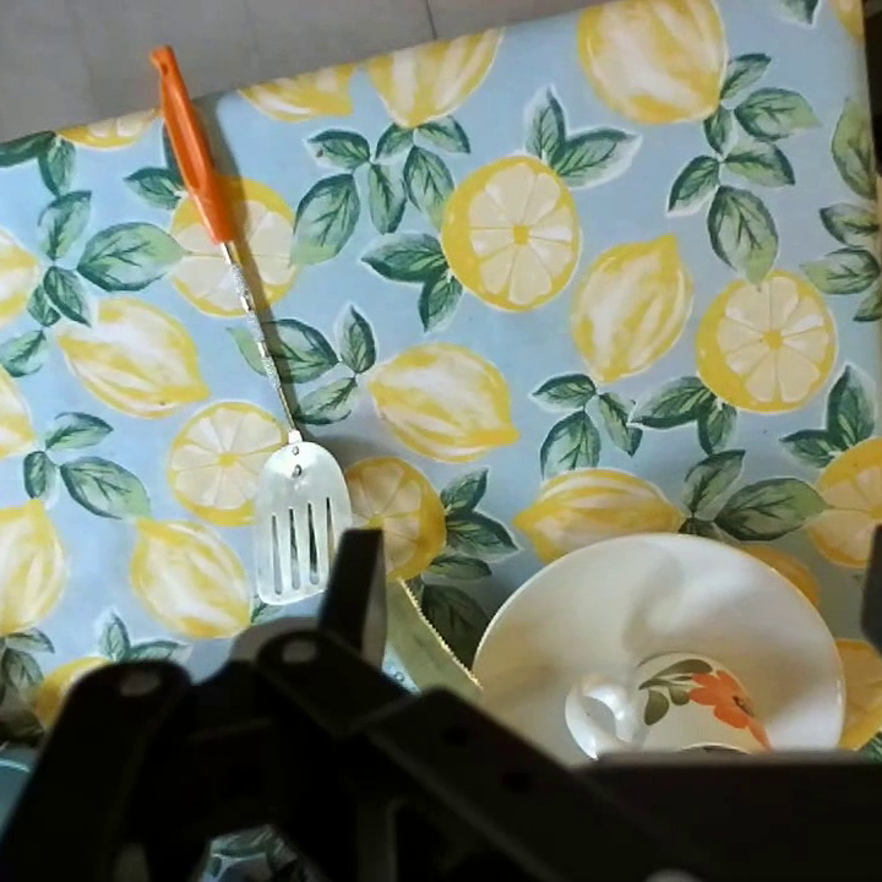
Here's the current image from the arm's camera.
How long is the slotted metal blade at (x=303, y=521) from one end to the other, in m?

approx. 0.091 m

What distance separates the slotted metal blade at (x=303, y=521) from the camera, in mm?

approx. 514 mm

